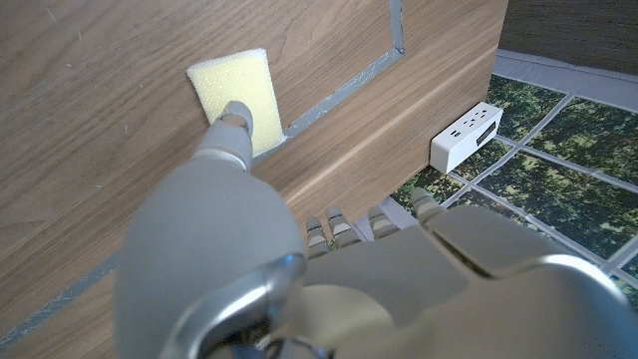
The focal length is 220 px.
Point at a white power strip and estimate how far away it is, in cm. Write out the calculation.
Position in the image: (466, 135)
Edge pixels: (454, 122), (477, 150)
Apparent span = sqrt((477 - 454)**2 + (150 - 122)**2) = 36 px
Real span ~ 7.7 cm
Depth = focal length * real span / apparent span = 220 * 7.7 / 36 = 47.1 cm
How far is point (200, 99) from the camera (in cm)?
21.7
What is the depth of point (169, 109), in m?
0.221
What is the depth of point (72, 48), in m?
0.171
